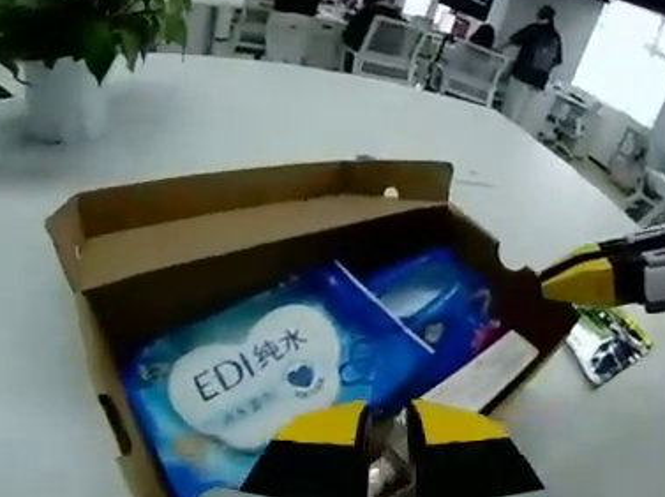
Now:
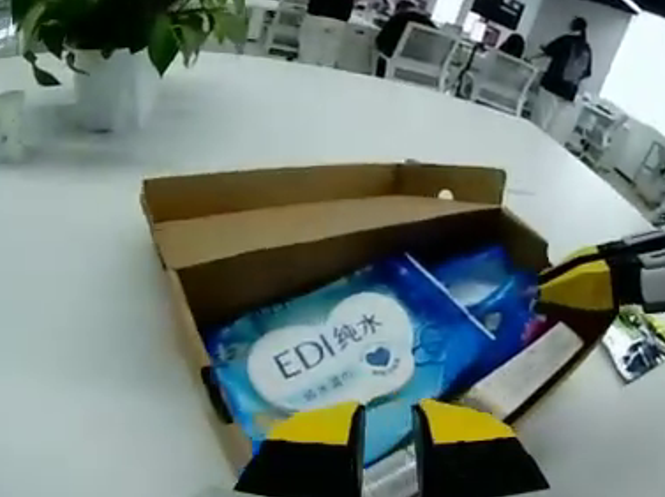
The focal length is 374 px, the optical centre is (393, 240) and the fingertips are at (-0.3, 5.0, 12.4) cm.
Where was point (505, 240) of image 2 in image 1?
[452, 240]
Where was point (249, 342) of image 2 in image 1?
[170, 362]
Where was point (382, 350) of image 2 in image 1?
[304, 369]
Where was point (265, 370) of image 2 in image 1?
[185, 392]
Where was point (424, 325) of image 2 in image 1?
[353, 339]
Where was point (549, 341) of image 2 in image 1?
[499, 351]
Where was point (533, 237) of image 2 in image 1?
[483, 235]
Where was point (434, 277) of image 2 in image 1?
[366, 286]
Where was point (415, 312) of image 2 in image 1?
[344, 326]
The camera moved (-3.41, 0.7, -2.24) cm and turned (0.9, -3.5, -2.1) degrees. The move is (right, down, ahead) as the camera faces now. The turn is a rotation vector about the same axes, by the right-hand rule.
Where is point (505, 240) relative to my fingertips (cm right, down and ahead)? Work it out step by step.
In image 1: (452, 240)
Lens distortion: too large to triangulate
Estimated depth ≈ 34.2 cm
Right of the camera ≈ 10.6 cm
Down from the camera ≈ 0.0 cm
Offset = (right, down, depth) − fingertips = (10.6, 0.0, 34.2) − (-0.3, 5.0, 12.4) = (10.9, -5.0, 21.8) cm
Is that point where the fingertips would close? no
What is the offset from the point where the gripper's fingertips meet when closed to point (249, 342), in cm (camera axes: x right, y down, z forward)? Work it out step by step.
In image 1: (170, 362)
Lens distortion: too large to triangulate
Estimated depth ≈ 21.3 cm
Right of the camera ≈ -8.9 cm
Down from the camera ≈ 6.4 cm
Offset = (right, down, depth) − fingertips = (-8.9, 6.4, 21.3) − (-0.3, 5.0, 12.4) = (-8.6, 1.4, 8.9) cm
Is that point where the fingertips would close? no
